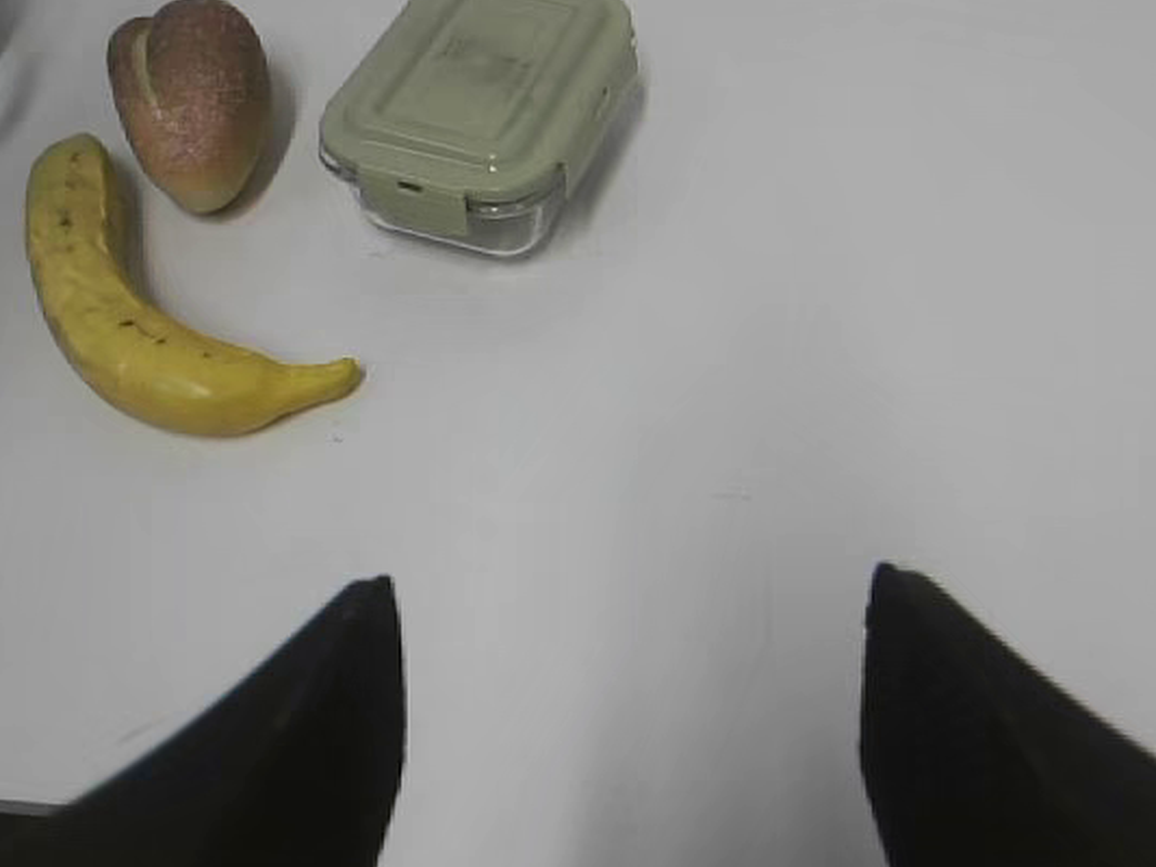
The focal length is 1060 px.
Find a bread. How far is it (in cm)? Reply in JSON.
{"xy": [196, 96], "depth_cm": 44.1}
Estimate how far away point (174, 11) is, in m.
0.46
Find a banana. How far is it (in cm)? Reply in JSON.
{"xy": [126, 317], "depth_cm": 39.1}
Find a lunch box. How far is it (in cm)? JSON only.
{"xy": [482, 100], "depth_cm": 43.1}
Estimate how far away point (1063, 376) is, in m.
0.43
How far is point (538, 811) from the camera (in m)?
0.33
